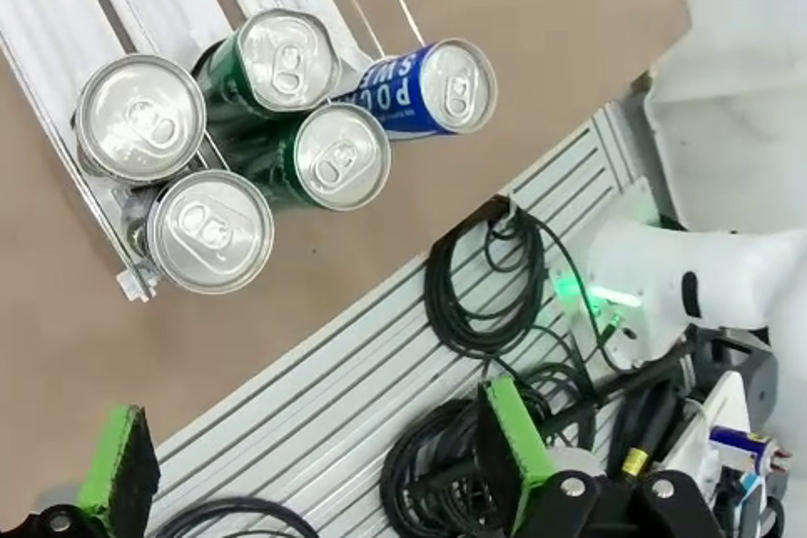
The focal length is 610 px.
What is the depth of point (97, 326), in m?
0.373
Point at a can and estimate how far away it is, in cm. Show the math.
Position in the image: (436, 89)
Edges: (409, 54), (429, 134)
Size in pixels = √((429 − 409)² + (134 − 54)²) = 82 px
Real size ≈ 4.4 cm
Depth = focal length × real size ÷ size in pixels = 610 × 4.4 ÷ 82 = 32.7 cm
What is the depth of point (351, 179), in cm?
29.0
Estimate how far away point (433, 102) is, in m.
0.309
